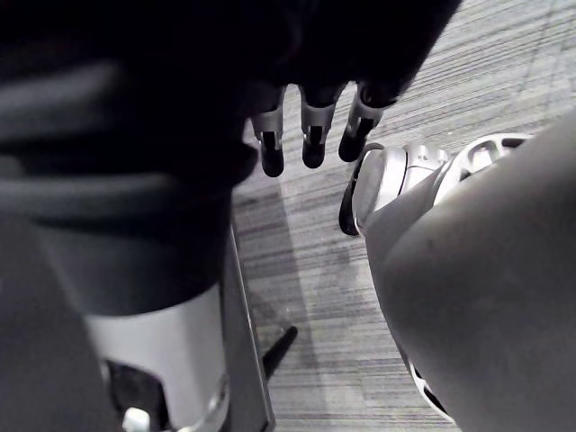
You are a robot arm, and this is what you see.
1. Distance of the spot at column 204, row 392 from the lens?
7.3 centimetres.
2. Guess how far the spot at column 50, row 231 is from the lens.
5.4 centimetres.
3. From where this photo was taken, how far away is the spot at column 504, row 237?
8.4 centimetres.
4. How far off is the spot at column 513, row 333 from whoever took this picture?
8.0 centimetres.
5. how far is it the spot at column 50, row 231 to the spot at column 440, row 238
12.1 centimetres.
6. Does the camera see the spot at column 440, row 238 at a greater distance than the spot at column 534, row 385? Return a boolean.
True
